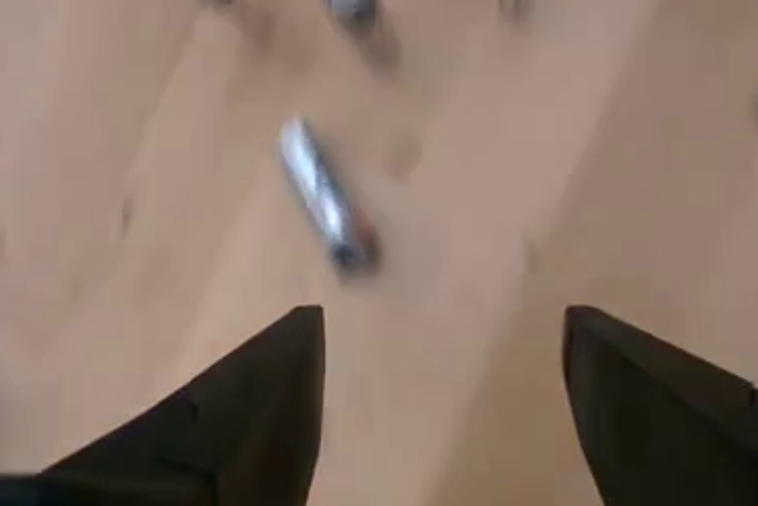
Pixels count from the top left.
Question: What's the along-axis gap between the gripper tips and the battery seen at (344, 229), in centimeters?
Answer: 10.8 cm

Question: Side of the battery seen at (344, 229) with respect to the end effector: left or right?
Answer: left

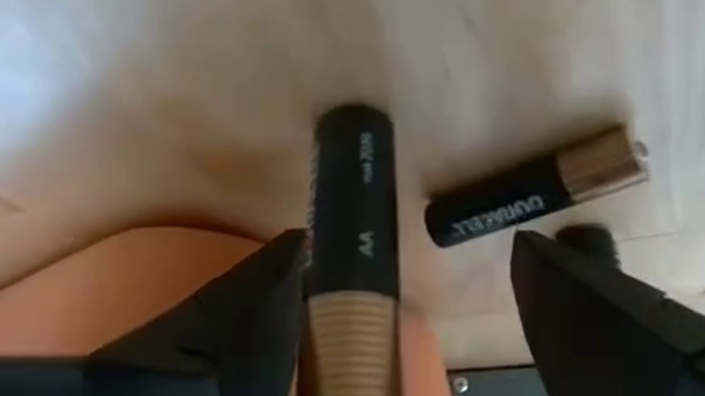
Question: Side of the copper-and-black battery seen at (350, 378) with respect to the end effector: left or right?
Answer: left

